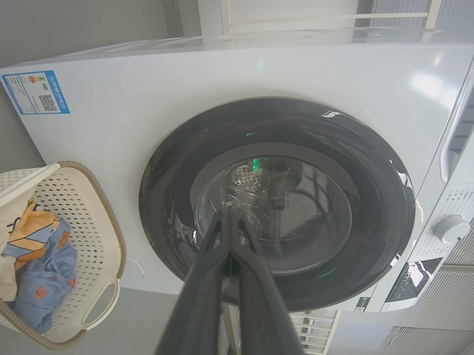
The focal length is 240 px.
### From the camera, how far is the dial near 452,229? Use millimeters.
Maybe 384 mm.

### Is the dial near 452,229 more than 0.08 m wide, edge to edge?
no

